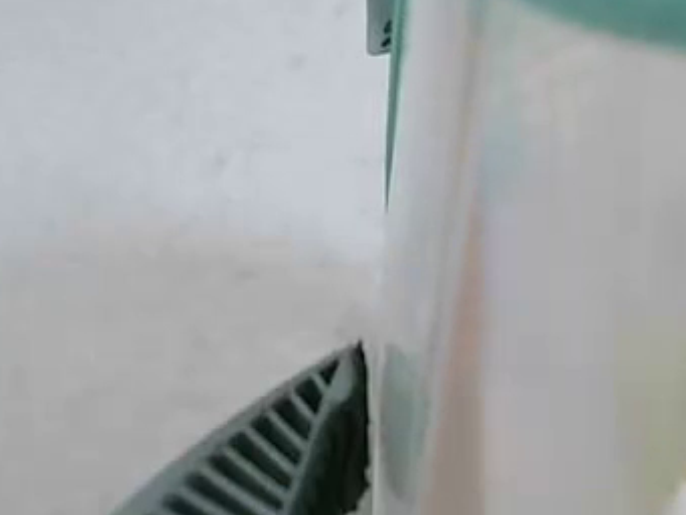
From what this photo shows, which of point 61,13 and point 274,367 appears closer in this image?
point 274,367

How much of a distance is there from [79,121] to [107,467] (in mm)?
140

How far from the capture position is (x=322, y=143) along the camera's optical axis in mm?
327

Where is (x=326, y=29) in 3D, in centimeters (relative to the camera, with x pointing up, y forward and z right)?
(9.3, 36.8, -0.7)

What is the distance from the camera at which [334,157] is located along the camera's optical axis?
12.69 inches

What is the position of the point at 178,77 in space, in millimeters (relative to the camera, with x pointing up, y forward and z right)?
(69, 352, -63)

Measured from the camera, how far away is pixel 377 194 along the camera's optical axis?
1.020ft

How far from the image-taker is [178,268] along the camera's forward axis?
0.294m

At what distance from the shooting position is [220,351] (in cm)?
27.4

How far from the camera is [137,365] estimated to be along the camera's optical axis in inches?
10.74

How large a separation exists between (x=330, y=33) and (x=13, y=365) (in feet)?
0.580

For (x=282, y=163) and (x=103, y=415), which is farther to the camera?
(x=282, y=163)

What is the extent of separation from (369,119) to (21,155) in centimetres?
12.3

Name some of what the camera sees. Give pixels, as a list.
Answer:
- pouch (582, 324)

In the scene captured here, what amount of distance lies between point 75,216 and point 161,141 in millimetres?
42

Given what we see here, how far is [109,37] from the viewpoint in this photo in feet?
1.209

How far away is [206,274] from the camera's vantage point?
0.292 m
